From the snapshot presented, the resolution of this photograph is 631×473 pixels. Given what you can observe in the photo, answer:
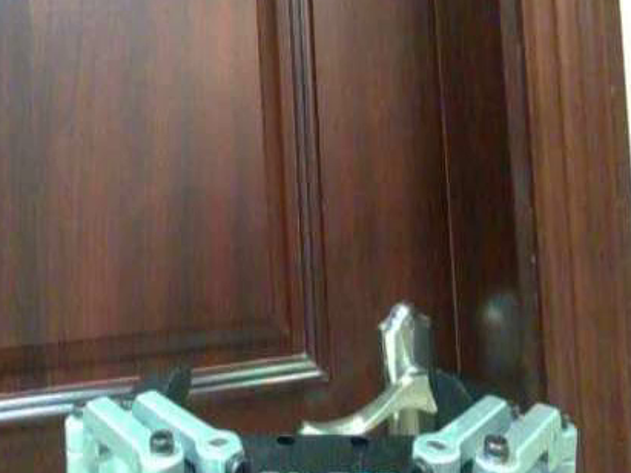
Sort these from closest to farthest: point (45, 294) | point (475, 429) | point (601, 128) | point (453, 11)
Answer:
point (475, 429)
point (601, 128)
point (45, 294)
point (453, 11)

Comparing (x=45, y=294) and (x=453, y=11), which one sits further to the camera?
(x=453, y=11)

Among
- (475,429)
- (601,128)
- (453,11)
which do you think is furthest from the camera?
(453,11)

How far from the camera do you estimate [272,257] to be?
0.413 m

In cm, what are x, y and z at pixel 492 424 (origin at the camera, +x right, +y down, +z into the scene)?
(5.3, 4.2, 15.5)

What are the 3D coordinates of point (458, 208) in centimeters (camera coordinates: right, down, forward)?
(11.7, -1.8, 41.9)

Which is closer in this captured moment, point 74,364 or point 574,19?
point 574,19

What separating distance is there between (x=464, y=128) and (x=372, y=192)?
0.083m

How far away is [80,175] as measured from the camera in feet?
1.252

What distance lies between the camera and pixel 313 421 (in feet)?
1.353

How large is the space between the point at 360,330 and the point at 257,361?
0.288ft

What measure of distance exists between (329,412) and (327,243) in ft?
0.342

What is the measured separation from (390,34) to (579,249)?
199 mm

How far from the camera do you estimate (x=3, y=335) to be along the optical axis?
1.207 ft

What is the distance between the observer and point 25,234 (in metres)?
0.372

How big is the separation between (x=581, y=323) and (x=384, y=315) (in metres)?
0.146

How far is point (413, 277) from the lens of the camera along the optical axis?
0.433 meters

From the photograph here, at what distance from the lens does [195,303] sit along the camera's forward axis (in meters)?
0.398

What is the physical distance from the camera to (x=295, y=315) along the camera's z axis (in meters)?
0.415

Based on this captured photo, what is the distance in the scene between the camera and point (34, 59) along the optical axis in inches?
14.80

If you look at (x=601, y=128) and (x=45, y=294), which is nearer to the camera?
(x=601, y=128)

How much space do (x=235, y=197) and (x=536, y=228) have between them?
0.733 ft

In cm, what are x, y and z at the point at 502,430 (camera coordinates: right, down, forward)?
(5.6, 4.4, 15.5)
